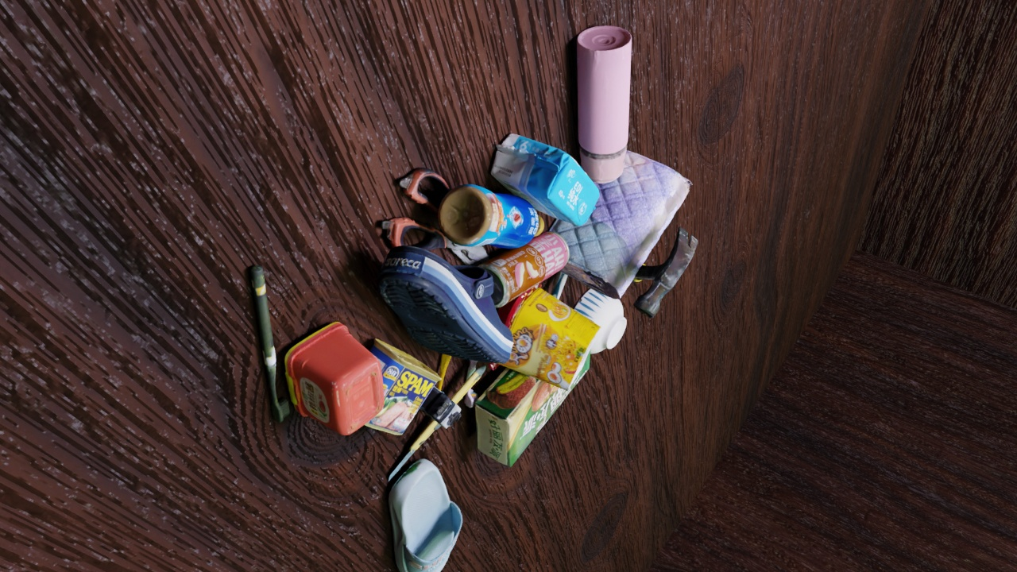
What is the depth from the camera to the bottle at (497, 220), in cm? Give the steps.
Edges: (438, 217), (544, 223)
Physical size parallel to the image plane ~ 12.3 cm
Size in the image = sqrt((544 - 438)**2 + (223 - 217)**2) = 106 px
Focal length ~ 730 px
Distance from the camera = focal length * physical size / size in the image = 730 * 12.3 / 106 = 84.7 cm
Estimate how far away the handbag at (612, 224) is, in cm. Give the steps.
Edges: (654, 160), (581, 269)
Physical size parallel to the image plane ~ 18.3 cm
Size in the image = sqrt((654 - 581)**2 + (269 - 160)**2) = 131 px
Distance from the camera = focal length * physical size / size in the image = 730 * 18.3 / 131 = 102.0 cm
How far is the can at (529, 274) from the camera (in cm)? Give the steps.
Edges: (494, 282), (568, 247)
Physical size parallel to the image plane ~ 10.5 cm
Size in the image = sqrt((568 - 494)**2 + (282 - 247)**2) = 82 px
Distance from the camera = focal length * physical size / size in the image = 730 * 10.5 / 82 = 93.5 cm
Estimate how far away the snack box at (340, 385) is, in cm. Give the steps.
Edges: (297, 342), (371, 419)
Physical size parallel to the image plane ~ 10.7 cm
Size in the image = sqrt((371 - 297)**2 + (419 - 342)**2) = 107 px
Distance from the camera = focal length * physical size / size in the image = 730 * 10.7 / 107 = 73.0 cm
